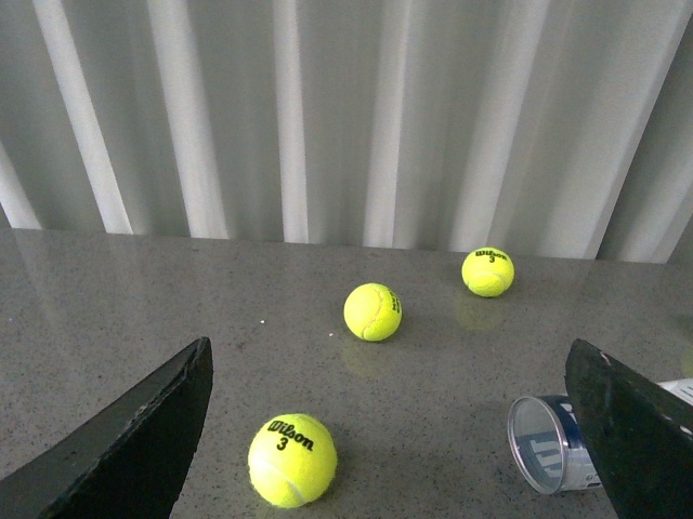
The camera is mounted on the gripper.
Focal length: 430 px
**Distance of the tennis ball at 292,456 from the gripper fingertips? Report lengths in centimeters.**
24 cm

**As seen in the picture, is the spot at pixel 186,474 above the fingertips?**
no

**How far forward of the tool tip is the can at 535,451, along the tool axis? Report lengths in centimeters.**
17 cm

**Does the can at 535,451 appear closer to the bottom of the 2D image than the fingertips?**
yes

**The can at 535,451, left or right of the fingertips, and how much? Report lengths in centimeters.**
right by 16 cm

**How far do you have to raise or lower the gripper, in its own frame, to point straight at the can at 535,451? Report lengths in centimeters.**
down by 27 cm

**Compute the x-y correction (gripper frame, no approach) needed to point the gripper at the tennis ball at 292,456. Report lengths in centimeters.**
left by 5 cm, down by 21 cm

